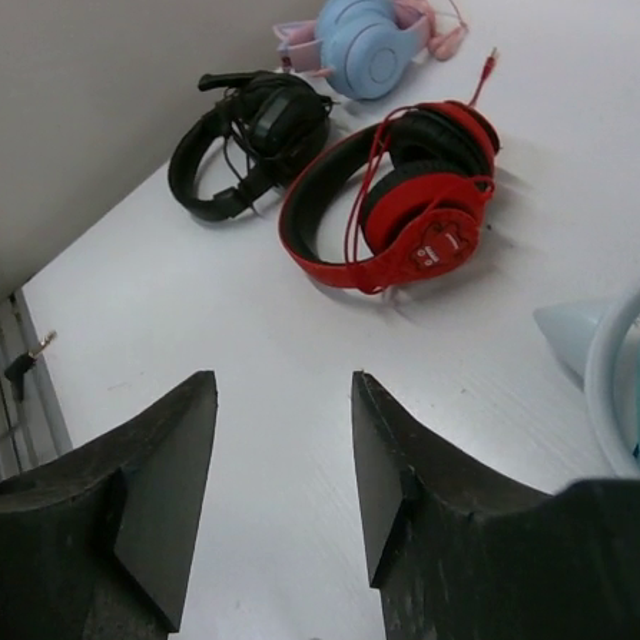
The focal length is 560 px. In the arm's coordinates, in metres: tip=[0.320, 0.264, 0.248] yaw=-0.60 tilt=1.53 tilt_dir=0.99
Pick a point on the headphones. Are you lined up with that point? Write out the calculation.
Headphones: pixel (277, 118)
Where the gripper would land if lowered straight down: (467, 576)
Error right in the picture ≈ -0.094 m
Error up in the picture ≈ 0.391 m
Picture right, in the arm's axes = (cos(yaw), sin(yaw)) = (cos(-0.60), sin(-0.60)) = (0.825, -0.565)
Picture up, in the arm's axes = (-sin(yaw), cos(yaw)) = (0.565, 0.825)
Move = error right × picture right + error up × picture up = -0.094 × (0.825, -0.565) + 0.391 × (0.565, 0.825) = (0.143, 0.376) m
Target = tip + move = (0.320, 0.264) + (0.143, 0.376) = (0.463, 0.640) m
Length of the move = √(0.143² + 0.376²) = 0.402 m
Lined up (within 0.02 m)? 0.402 ≥ 0.02, so no
